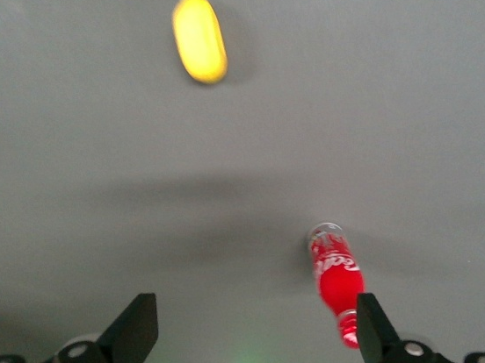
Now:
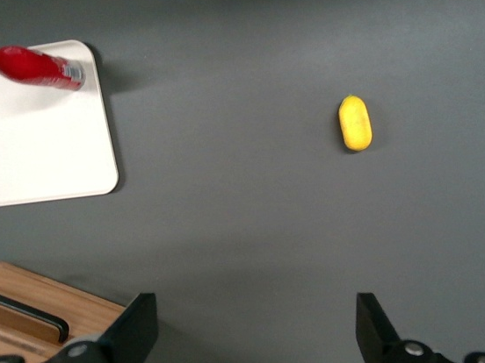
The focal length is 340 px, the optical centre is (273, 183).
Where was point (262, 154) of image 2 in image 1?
[69, 75]
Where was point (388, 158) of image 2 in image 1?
[254, 96]
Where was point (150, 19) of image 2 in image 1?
out of view
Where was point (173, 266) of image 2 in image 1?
out of view
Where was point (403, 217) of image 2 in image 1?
[272, 180]
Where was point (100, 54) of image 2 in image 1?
out of view
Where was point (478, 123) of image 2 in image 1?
[381, 57]
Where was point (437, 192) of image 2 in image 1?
[319, 151]
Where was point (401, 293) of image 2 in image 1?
[266, 277]
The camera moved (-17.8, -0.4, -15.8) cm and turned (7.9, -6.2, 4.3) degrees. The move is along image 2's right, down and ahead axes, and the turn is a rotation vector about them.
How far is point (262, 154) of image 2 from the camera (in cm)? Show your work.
Match in image 1: (69, 75)
Lens distortion: small
With the camera's turn undone = (69, 75) rotated by (-7.9, 6.2, -4.3) degrees = (116, 142)
Disparity in x = 116 - 262 = -146 px
Pixels from centre = 116 - 273 = -157 px
Depth = (focal length · move right - pixels from centre · move ahead) / disparity = (340 · (-17.8) - (-157) · (-15.8)) / (-146) = (-6052 - 2480.6) / (-146) = -8532.6 / (-146) = 58.4 cm
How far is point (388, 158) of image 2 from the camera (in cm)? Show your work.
Match in image 1: (254, 96)
Lens distortion: small
With the camera's turn undone = (254, 96) rotated by (-7.9, 6.2, -4.3) degrees = (286, 145)
Disparity in x = 286 - 388 = -102 px
Pixels from centre = 286 - 273 = 13 px
Depth = (focal length · move right - pixels from centre · move ahead) / disparity = (340 · (-17.8) - 13 · (-15.8)) / (-102) = (-6052 - (-205.4)) / (-102) = -5846.6 / (-102) = 57.3 cm
